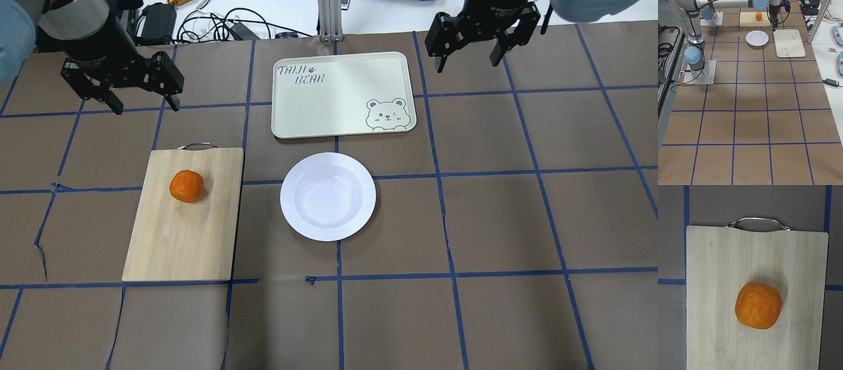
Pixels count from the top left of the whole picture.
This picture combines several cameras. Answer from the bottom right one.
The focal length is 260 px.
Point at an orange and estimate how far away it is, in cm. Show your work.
Position in the image: (758, 305)
Opposite edges: (751, 327), (765, 284)
Span in pixels = sqrt((765 - 751)**2 + (327 - 284)**2) = 45 px
Physical span ~ 7.0 cm
Distance from the camera = focal length * physical span / span in pixels = 260 * 7.0 / 45 = 40.4 cm
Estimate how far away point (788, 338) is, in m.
0.467
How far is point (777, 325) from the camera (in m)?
0.464
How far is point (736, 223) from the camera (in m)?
0.446
